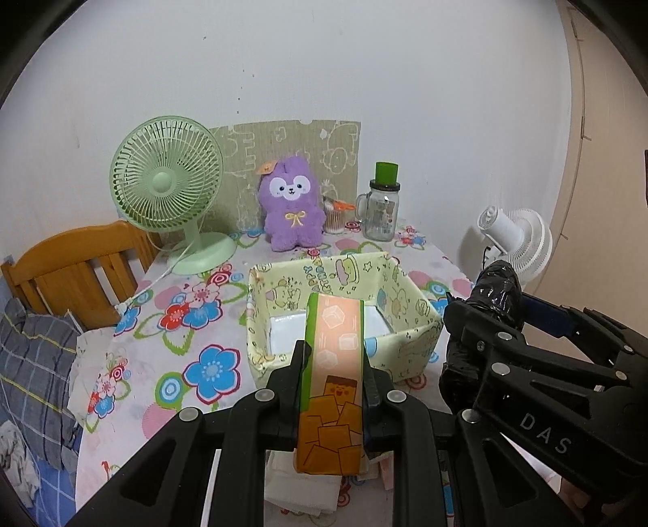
(1) For the longest reach from an image edge to the green desk fan, should the arm enter from the right or left edge?
A) right
B) left
Solution: A)
(2) Imagine looking back at the camera from the far side of the scene. Would the green desk fan be on your right or left compared to the yellow bow?
A) right
B) left
Solution: A)
